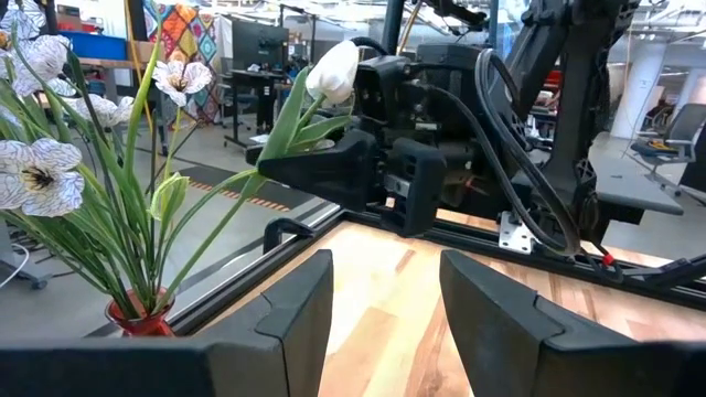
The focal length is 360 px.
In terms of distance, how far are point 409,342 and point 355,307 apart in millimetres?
81

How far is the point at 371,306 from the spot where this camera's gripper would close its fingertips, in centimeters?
35.1

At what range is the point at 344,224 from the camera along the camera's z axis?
2.194ft

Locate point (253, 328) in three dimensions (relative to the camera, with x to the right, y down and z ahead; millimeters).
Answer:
(-17, 21, 60)

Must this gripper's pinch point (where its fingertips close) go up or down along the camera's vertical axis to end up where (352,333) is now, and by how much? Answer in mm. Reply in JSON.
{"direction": "down", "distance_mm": 126}

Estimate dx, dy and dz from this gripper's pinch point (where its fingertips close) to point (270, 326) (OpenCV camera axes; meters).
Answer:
(-0.025, 0.002, -0.049)

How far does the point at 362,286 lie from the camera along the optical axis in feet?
1.586

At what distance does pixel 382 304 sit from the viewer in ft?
1.469

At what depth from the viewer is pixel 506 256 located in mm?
596

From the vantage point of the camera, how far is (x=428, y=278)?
0.520m

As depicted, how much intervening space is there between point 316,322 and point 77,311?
6.503 ft

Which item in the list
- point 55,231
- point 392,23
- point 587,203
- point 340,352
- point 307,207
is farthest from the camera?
point 307,207

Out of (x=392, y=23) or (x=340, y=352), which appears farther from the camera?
(x=392, y=23)

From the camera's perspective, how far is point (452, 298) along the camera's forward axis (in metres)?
0.094

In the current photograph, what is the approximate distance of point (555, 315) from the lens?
0.065 metres

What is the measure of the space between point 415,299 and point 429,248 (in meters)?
0.160

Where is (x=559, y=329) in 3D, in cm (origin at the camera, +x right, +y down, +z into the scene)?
(3.5, 2.2, 6.0)

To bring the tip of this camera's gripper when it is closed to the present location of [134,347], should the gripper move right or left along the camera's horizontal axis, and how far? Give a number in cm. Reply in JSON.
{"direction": "left", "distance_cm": 3.2}

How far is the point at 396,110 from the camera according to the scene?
265 millimetres

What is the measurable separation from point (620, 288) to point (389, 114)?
50.9 cm

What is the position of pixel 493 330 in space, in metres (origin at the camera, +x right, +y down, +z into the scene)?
(0.028, 0.027, 0.073)

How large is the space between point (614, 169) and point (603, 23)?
904 millimetres

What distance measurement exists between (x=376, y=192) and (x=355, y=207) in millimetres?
19

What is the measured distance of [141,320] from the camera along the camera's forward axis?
9.65 inches

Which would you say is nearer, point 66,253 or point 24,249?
point 66,253

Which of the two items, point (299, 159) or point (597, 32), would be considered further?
point (597, 32)

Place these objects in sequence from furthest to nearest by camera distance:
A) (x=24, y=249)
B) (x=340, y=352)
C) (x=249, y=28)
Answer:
(x=249, y=28), (x=24, y=249), (x=340, y=352)
